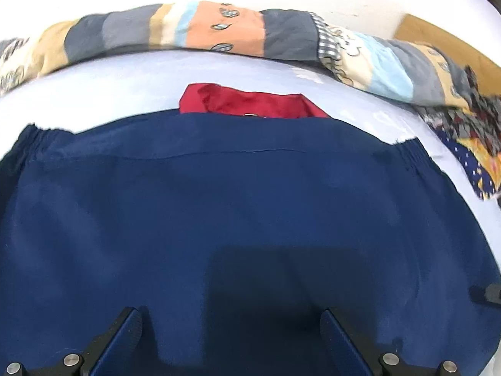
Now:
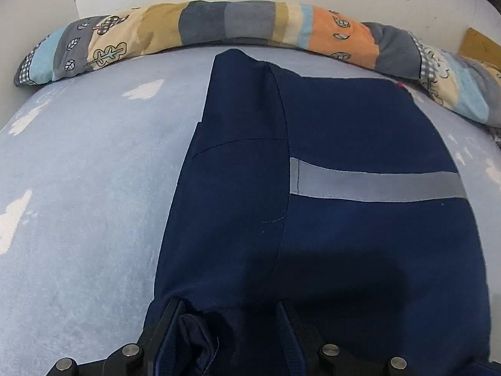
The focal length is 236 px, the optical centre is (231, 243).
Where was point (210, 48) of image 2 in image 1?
[93, 61]
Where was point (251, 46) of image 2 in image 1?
[132, 53]
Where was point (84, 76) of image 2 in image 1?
out of view
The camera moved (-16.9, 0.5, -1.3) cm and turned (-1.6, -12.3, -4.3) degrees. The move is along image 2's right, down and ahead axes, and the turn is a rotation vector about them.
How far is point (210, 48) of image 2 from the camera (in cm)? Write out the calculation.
In image 1: (93, 61)
Lens distortion: too large to triangulate
Depth: about 43.4 cm
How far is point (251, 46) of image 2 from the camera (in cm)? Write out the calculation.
In image 1: (132, 53)
Lens distortion: too large to triangulate
Depth: about 43.5 cm
